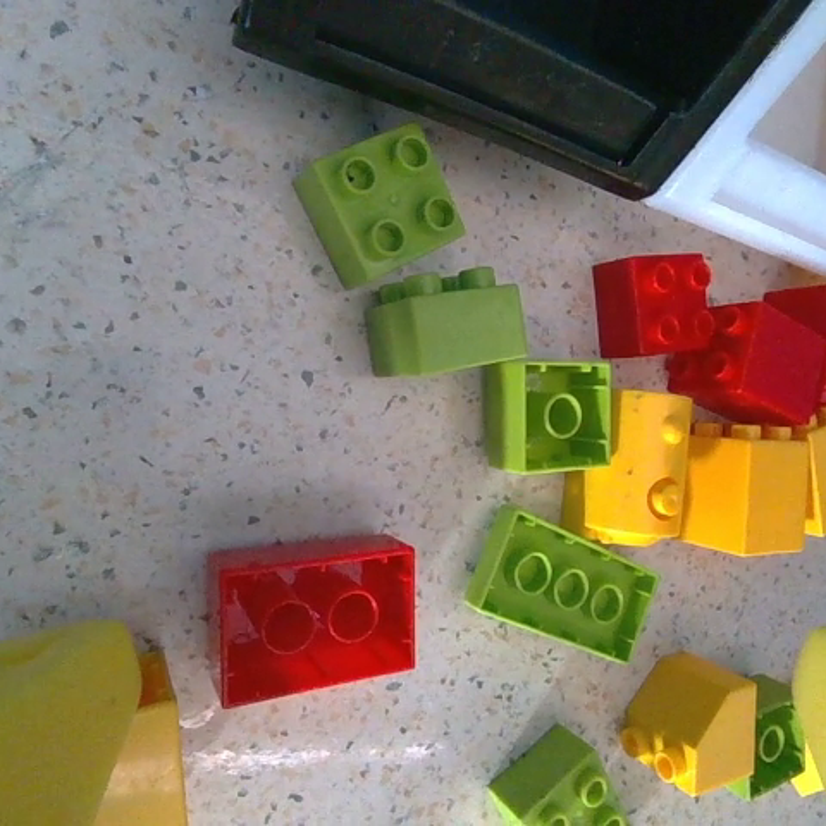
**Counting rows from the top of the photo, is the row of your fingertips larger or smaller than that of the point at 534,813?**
Smaller

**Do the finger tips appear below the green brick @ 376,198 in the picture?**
Yes

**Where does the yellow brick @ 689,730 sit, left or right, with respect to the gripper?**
Right

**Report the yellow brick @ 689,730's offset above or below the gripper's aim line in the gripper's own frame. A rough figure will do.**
Down 5 in

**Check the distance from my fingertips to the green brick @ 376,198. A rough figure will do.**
5 in

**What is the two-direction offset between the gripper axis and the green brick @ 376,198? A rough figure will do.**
Left 1 in, then up 2 in

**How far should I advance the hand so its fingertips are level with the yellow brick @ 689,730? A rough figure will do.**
3 in

